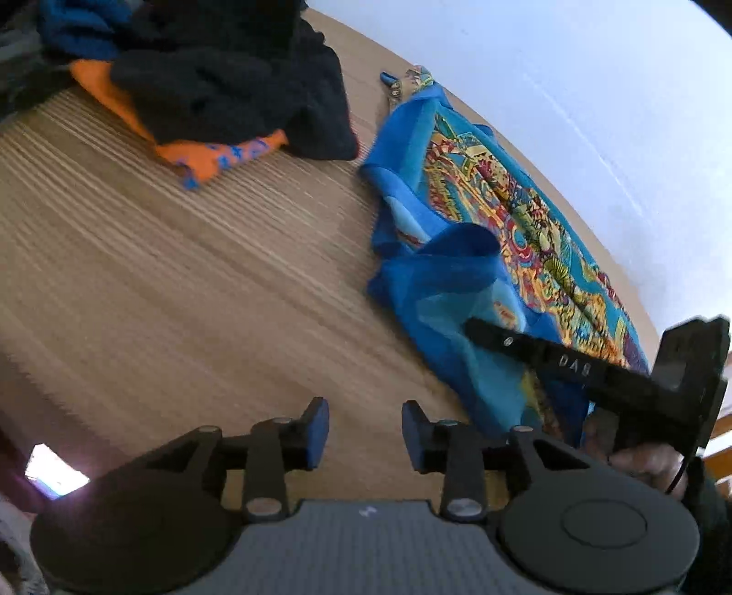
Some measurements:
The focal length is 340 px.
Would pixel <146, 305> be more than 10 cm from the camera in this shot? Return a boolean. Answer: true
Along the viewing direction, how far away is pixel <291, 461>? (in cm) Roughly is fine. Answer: From the viewpoint of this photo, pixel <291, 461> is 9 cm away.
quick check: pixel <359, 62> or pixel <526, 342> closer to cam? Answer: Comparing pixel <359, 62> and pixel <526, 342>, the smaller distance from the camera belongs to pixel <526, 342>.
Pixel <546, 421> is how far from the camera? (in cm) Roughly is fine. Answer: The distance between the lens and pixel <546, 421> is 22 cm.
